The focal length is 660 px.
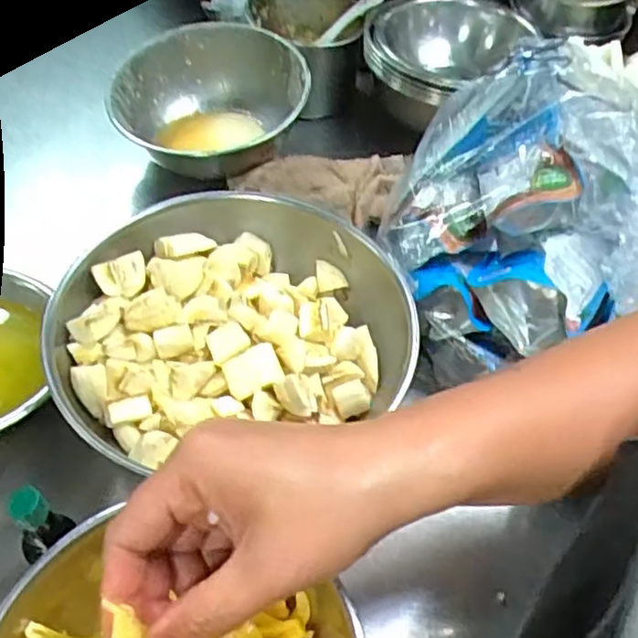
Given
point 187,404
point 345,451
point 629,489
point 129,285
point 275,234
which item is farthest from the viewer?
point 275,234

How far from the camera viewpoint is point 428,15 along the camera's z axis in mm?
635

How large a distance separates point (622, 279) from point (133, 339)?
312 mm

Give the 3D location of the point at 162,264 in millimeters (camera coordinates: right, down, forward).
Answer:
(-103, -36, 430)

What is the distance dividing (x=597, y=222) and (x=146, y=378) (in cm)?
34.0

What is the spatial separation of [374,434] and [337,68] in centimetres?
45.5

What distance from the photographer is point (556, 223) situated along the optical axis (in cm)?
42.1

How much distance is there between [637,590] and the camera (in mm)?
203

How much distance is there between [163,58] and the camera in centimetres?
60.3

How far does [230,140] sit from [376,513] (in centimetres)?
46.1

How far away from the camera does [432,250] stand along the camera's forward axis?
17.65 inches

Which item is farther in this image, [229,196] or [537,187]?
[229,196]

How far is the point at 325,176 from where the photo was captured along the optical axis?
1.829 feet

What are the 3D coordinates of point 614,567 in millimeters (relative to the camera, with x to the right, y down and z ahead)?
(98, 83, 218)

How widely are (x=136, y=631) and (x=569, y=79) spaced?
409 mm

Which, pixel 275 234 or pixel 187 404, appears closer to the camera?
pixel 187 404

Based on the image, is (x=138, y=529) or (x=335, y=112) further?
(x=335, y=112)

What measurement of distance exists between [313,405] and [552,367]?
0.485 feet

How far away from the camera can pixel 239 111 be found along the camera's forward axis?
0.627 metres

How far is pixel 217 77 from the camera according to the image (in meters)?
0.624

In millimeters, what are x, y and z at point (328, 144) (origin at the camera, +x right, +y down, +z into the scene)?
(10, -174, 657)

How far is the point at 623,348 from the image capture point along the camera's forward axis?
30.5 cm

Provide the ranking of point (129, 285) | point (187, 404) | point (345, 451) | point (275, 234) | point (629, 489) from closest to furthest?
point (629, 489) → point (345, 451) → point (187, 404) → point (129, 285) → point (275, 234)
